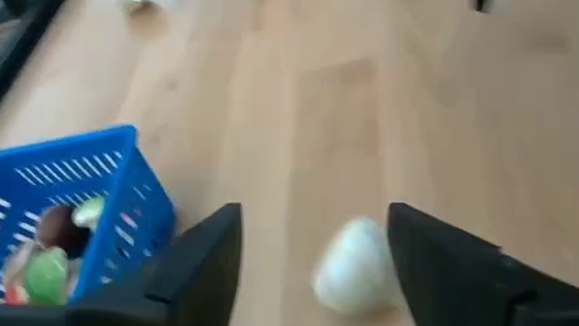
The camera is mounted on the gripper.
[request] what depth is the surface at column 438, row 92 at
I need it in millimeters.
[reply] 205 millimeters
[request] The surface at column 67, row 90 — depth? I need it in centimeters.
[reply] 33.9 centimeters
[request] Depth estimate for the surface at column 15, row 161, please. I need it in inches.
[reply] 8.3 inches
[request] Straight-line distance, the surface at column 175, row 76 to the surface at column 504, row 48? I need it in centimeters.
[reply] 21.5 centimeters
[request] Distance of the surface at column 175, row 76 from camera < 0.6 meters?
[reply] yes
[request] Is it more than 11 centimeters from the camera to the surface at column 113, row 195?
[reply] yes
